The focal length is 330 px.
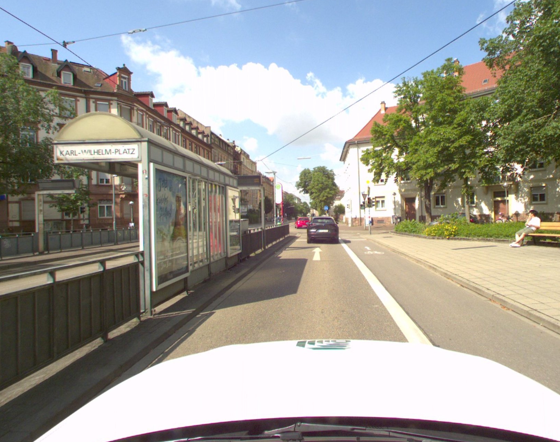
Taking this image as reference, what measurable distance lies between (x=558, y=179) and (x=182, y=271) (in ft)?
110

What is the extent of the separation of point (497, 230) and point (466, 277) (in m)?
8.34

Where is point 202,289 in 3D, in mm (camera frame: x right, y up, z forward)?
(-1463, -1321, 6835)

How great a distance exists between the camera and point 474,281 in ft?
21.7

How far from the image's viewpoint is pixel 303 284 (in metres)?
7.48

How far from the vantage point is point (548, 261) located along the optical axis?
7.98 metres

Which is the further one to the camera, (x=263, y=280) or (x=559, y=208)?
(x=559, y=208)

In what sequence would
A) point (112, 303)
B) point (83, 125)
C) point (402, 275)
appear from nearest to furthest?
point (112, 303) → point (83, 125) → point (402, 275)

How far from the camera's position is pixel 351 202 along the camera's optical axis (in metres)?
40.4

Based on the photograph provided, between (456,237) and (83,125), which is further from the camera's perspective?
(456,237)

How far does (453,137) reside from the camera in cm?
1836

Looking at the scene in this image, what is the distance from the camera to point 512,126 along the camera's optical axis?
36.6 feet

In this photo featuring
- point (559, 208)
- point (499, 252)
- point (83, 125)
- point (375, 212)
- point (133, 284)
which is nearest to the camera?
point (133, 284)

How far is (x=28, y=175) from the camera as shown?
24.3 m

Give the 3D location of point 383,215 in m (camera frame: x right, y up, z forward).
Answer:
(12.45, 0.62, 38.43)

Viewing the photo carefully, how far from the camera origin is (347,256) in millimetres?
12320

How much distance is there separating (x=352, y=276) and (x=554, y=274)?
4378 millimetres

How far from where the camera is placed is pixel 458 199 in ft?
110

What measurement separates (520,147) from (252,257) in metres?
10.2

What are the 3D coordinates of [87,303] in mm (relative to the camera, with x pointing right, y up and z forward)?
(-2050, -877, 3919)

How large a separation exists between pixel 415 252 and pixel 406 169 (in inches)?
886

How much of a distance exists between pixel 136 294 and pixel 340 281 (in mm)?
4366

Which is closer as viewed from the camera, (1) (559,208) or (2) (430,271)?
(2) (430,271)
